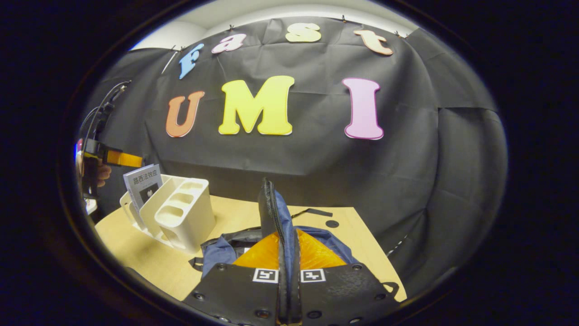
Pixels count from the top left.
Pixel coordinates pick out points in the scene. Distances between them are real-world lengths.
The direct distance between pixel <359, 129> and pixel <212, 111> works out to 67.0cm.
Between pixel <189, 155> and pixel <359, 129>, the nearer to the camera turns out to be pixel <359, 129>.
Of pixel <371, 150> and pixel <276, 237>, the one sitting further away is pixel <371, 150>.
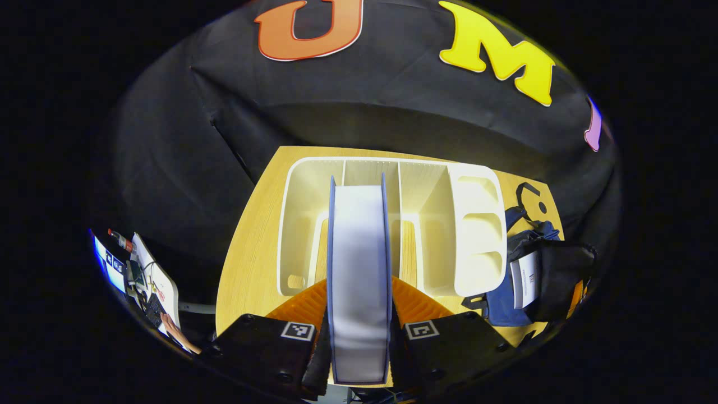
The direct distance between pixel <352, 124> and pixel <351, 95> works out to 9.9cm.
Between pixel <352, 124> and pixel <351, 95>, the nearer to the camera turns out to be pixel <351, 95>.
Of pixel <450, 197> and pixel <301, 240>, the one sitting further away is pixel <301, 240>.
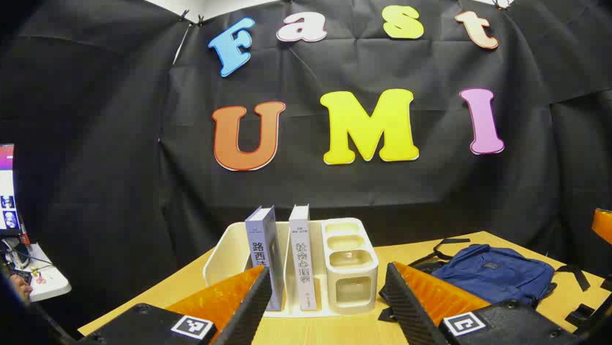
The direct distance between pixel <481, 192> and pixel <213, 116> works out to 111.3cm.
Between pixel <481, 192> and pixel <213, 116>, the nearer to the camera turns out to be pixel <481, 192>.
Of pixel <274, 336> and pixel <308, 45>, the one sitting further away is pixel <308, 45>.
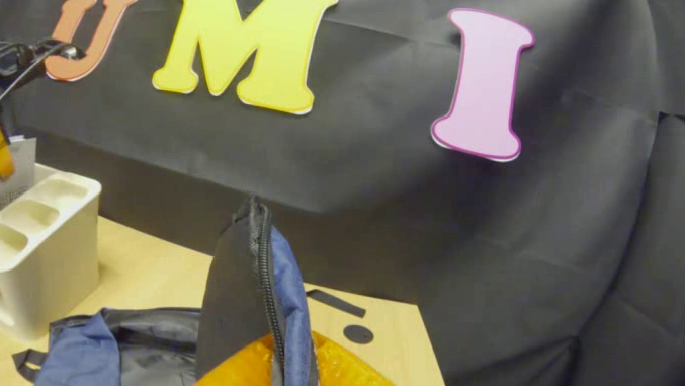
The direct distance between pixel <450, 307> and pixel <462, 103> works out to 43.9cm.
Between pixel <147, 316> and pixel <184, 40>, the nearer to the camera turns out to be pixel <147, 316>.
